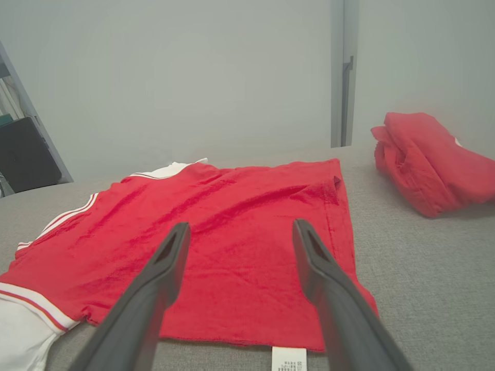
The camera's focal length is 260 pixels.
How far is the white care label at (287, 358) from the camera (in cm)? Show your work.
Real size ~ 2.5 cm
Opposite edges: (271, 358), (306, 358)
Apparent size = 306 - 271 = 35 px
Distance from the camera = focal length * real size / apparent size = 260 * 2.5 / 35 = 18.6 cm
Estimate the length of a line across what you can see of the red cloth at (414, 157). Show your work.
Real size ~ 15.7 cm
Opposite edges: (372, 132), (490, 202)
Apparent size = sqrt((490 - 372)**2 + (202 - 132)**2) = 137 px
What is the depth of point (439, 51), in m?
0.635
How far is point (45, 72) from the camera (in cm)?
76.6
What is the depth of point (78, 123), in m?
0.845
